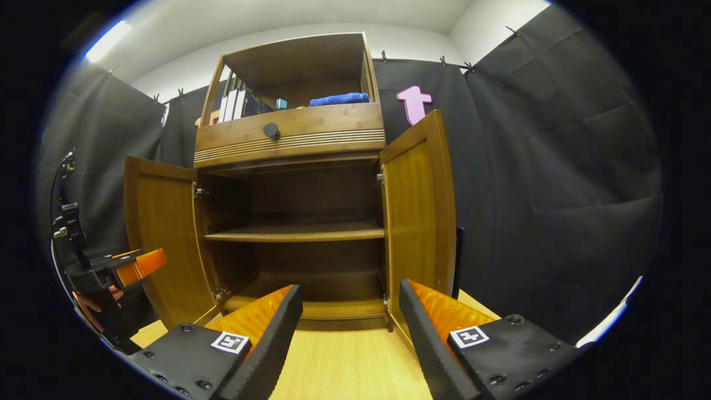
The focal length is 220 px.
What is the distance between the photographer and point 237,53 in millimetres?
523

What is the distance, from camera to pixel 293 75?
0.745 metres

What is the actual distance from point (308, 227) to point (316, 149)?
0.268 meters

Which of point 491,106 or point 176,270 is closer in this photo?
point 176,270

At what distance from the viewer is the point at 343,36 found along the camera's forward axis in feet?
1.707

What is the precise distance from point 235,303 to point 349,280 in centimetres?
43.0

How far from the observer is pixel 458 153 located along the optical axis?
90.4cm

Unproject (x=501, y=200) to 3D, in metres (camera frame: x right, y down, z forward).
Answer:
(0.704, 0.008, 0.844)

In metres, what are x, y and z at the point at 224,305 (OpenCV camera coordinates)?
(-0.397, 0.372, 0.480)

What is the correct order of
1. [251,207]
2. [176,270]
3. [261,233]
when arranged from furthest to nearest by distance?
[251,207] → [261,233] → [176,270]

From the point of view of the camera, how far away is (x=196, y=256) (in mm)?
425

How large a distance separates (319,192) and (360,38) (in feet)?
2.276

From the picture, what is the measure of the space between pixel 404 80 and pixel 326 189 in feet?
2.477

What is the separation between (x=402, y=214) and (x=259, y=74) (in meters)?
0.886

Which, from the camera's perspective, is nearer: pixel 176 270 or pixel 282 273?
pixel 176 270

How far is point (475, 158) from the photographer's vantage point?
2.937 ft

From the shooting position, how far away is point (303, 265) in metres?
0.818

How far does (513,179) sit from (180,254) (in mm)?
1255

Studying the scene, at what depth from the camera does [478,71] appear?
0.830m

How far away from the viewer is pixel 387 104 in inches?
35.54

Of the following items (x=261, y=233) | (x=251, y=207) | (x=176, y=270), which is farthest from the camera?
(x=251, y=207)

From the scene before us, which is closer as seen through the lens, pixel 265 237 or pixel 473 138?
pixel 265 237

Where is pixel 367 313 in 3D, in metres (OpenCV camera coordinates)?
(0.037, 0.365, 0.523)
